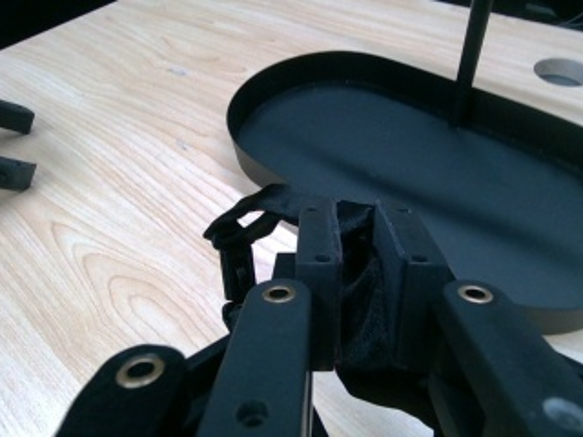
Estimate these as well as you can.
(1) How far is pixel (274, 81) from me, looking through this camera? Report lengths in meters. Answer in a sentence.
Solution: The image puts pixel (274, 81) at a depth of 0.347 meters.
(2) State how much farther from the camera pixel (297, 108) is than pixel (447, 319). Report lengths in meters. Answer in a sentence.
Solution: Behind pixel (447, 319), at a greater camera distance, sits pixel (297, 108), by 0.277 meters.
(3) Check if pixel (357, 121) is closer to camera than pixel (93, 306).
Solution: no
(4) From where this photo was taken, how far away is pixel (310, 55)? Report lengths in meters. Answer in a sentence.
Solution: The distance from the camera to pixel (310, 55) is 0.344 meters.
